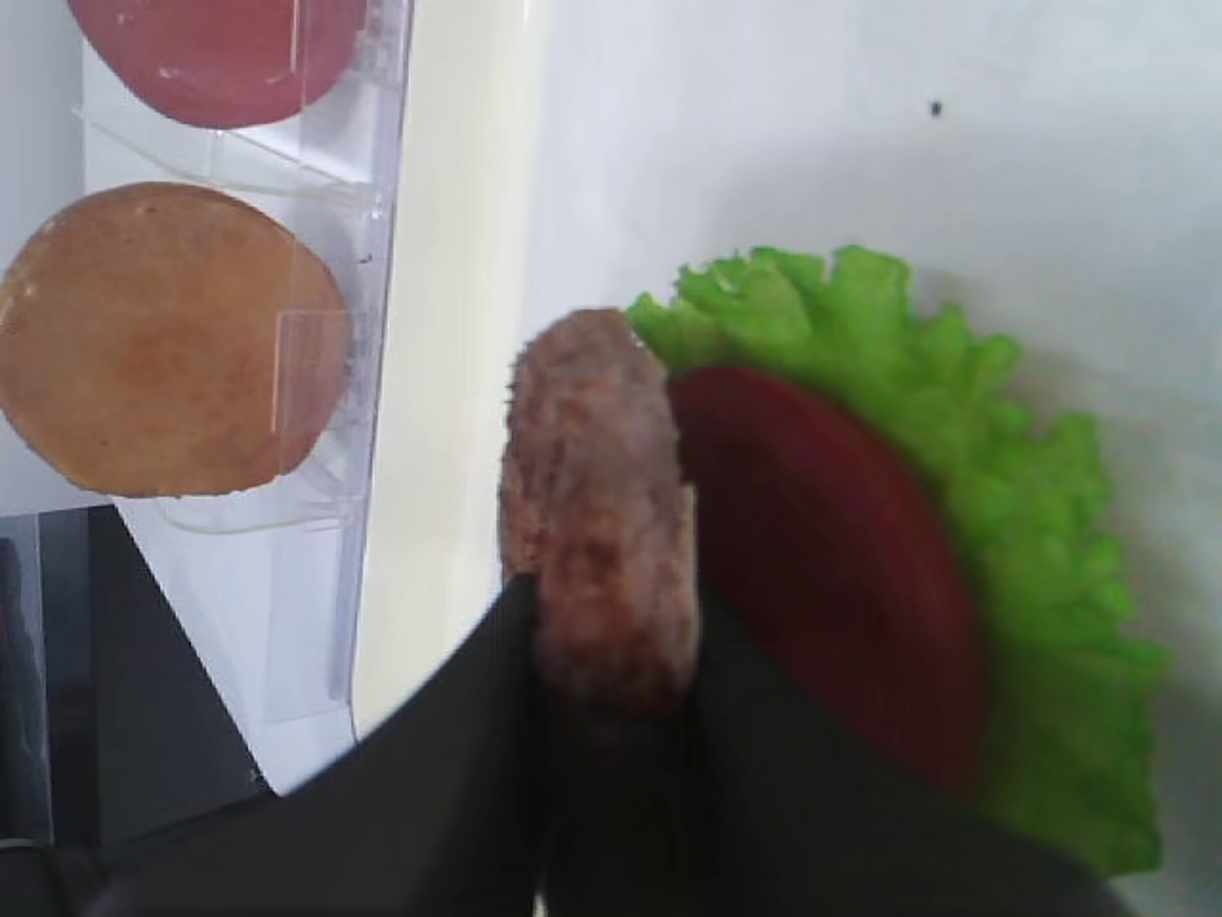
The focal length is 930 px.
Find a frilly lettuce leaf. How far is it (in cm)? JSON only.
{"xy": [993, 537], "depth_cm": 11.4}
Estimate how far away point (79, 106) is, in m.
0.60
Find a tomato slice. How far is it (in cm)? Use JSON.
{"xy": [831, 562], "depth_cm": 12.5}
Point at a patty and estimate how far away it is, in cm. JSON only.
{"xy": [596, 512], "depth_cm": 8.7}
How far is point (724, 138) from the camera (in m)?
0.17
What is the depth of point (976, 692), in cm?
11.4
